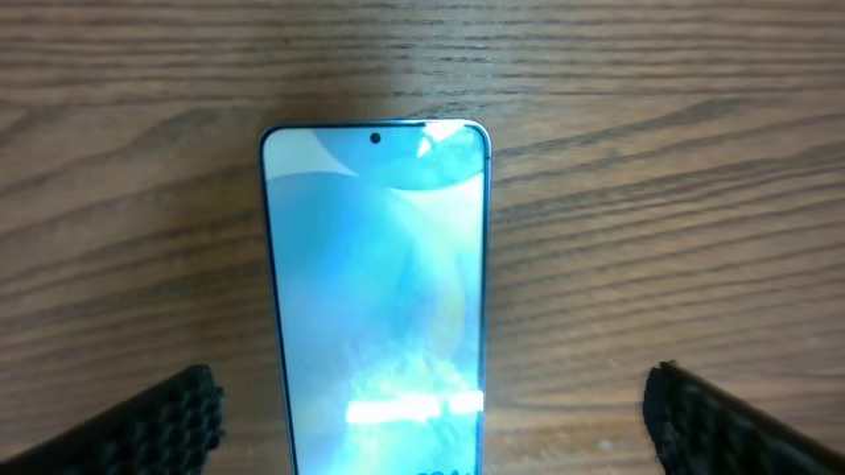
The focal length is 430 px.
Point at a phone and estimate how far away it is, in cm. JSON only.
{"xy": [376, 185], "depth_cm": 13.9}
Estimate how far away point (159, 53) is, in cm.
13.2
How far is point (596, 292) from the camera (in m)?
0.171
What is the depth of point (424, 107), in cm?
14.5
